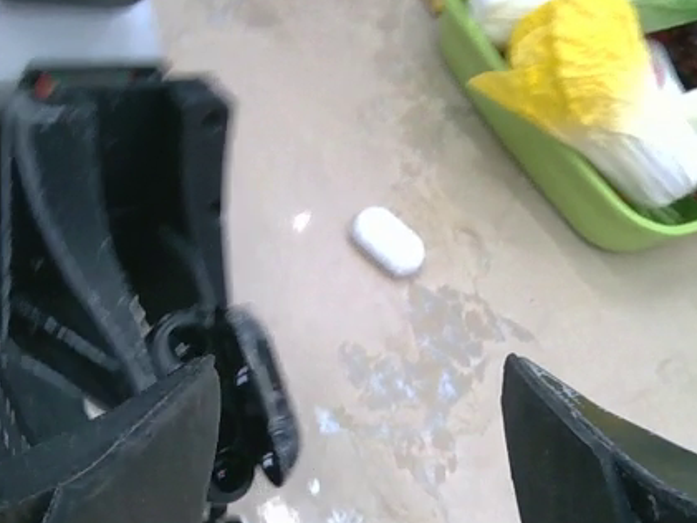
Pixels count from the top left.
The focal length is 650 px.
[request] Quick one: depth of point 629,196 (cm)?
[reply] 55.0 cm
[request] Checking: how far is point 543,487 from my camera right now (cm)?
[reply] 11.2 cm
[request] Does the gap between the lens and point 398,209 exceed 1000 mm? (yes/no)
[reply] No
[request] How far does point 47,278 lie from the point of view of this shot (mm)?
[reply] 227 mm
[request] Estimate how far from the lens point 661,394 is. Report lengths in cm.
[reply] 55.4 cm
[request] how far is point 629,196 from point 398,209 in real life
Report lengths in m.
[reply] 0.198 m
